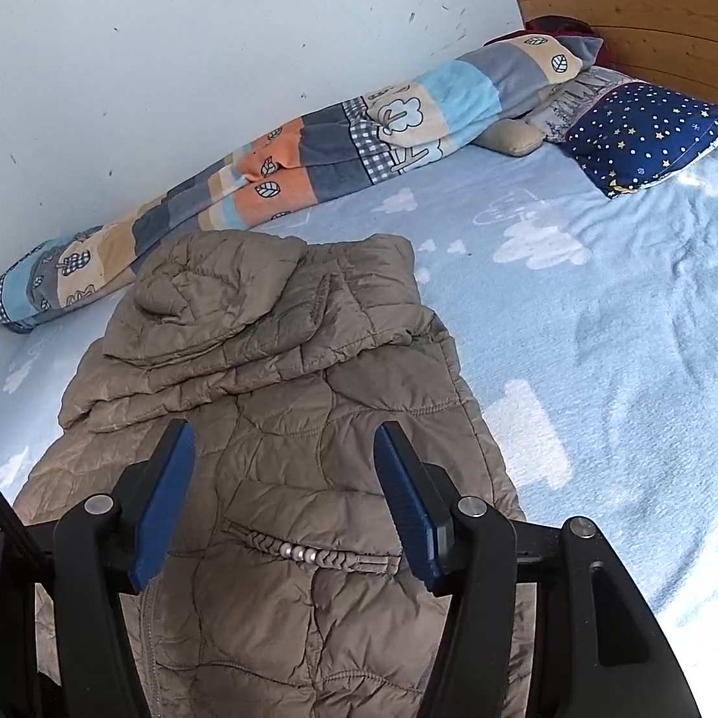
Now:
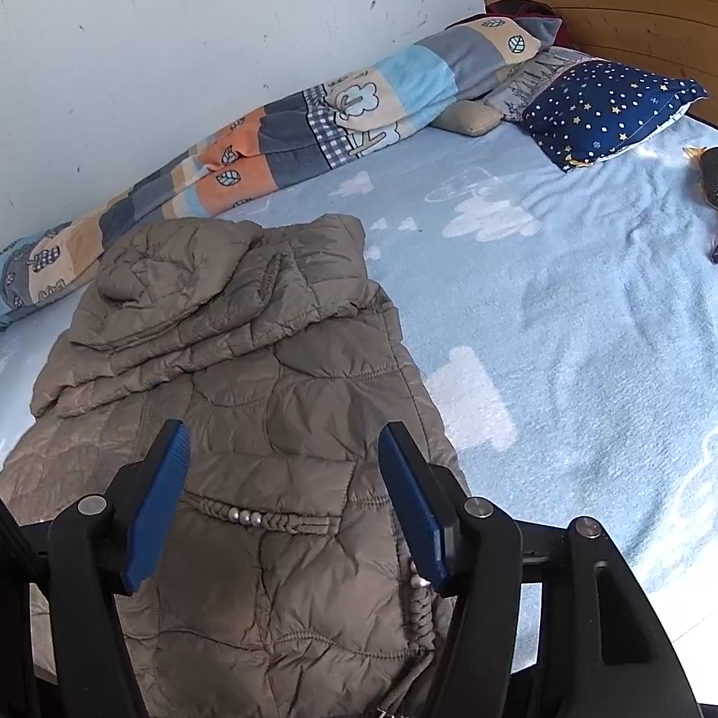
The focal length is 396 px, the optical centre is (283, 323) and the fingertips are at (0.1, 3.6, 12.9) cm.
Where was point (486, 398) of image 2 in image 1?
[542, 435]
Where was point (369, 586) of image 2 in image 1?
[429, 627]
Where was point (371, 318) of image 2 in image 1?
[428, 348]
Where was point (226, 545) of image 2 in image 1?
[276, 581]
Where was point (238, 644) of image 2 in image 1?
[285, 680]
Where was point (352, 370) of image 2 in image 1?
[413, 403]
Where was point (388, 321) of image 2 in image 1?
[447, 352]
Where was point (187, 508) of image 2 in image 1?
[234, 539]
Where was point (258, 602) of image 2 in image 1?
[309, 640]
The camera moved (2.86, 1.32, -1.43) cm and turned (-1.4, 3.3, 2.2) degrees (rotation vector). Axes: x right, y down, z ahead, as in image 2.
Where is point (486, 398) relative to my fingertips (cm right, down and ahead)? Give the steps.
Same point in image 1: (542, 435)
Lens distortion: too large to triangulate
Estimated depth ~ 26.9 cm
Right of the camera ~ 15.4 cm
Down from the camera ~ 5.7 cm
From the fingertips = (right, down, depth) - fingertips = (15.4, 5.7, 26.9) - (0.1, 3.6, 12.9) = (15.3, 2.1, 14.0) cm
Is that point where the fingertips would close? no
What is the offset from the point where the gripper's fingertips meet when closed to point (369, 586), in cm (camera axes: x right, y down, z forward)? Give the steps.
Same point in image 1: (429, 627)
Lens distortion: too large to triangulate
Estimated depth ~ 18.1 cm
Right of the camera ~ 4.8 cm
Down from the camera ~ 14.6 cm
From the fingertips = (right, down, depth) - fingertips = (4.8, 14.6, 18.1) - (0.1, 3.6, 12.9) = (4.7, 11.0, 5.2) cm
Is that point where the fingertips would close? no
